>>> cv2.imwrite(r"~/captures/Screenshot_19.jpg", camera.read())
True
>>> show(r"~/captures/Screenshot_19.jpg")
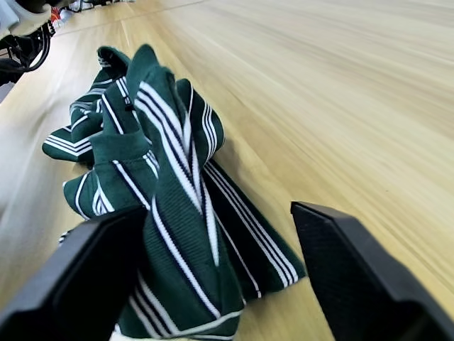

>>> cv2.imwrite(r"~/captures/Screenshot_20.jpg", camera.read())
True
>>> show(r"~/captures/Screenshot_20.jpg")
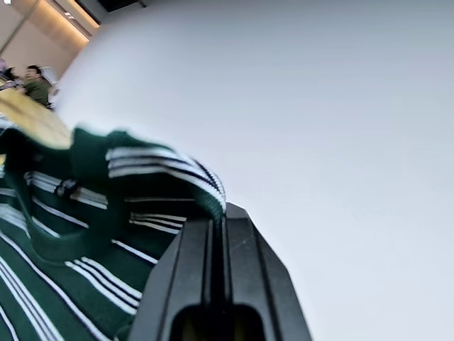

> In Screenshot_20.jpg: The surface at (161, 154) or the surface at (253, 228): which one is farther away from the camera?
The surface at (161, 154)
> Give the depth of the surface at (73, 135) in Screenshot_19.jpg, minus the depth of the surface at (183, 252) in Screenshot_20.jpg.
12 cm
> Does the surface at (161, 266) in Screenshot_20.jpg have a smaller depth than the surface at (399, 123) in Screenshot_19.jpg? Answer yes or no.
Yes
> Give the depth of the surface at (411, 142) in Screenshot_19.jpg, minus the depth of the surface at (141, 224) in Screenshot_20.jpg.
5 cm
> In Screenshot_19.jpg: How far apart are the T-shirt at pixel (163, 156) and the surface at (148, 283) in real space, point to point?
~5 cm
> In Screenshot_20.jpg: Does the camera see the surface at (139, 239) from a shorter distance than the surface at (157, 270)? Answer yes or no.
No
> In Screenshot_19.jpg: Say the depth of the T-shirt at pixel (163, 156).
~8 cm
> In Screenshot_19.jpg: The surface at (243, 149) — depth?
~19 cm
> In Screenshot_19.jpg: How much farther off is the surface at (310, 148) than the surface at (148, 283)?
~10 cm
